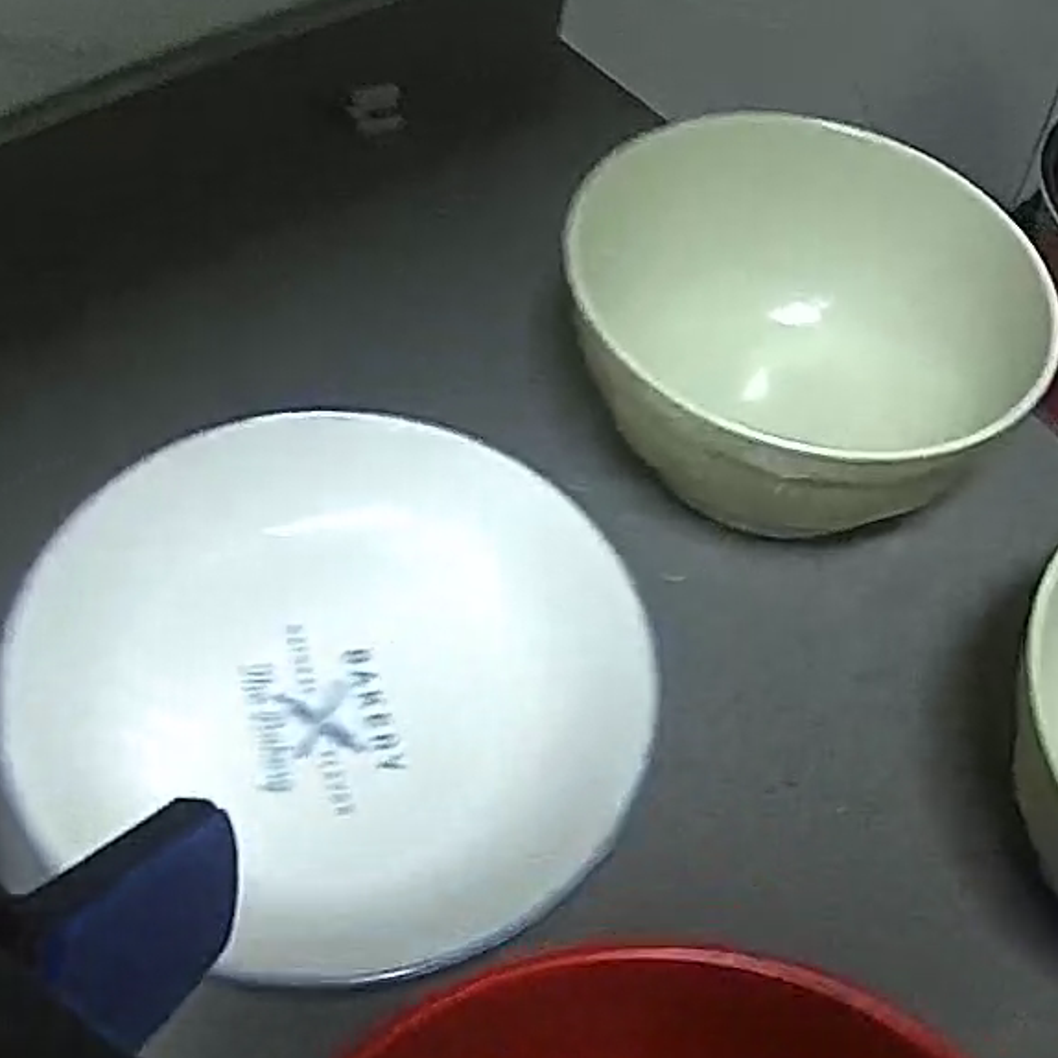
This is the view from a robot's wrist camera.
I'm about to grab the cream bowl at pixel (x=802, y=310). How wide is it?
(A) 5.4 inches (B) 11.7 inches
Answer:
A
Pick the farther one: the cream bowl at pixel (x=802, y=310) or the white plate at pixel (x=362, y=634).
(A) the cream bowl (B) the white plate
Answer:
A
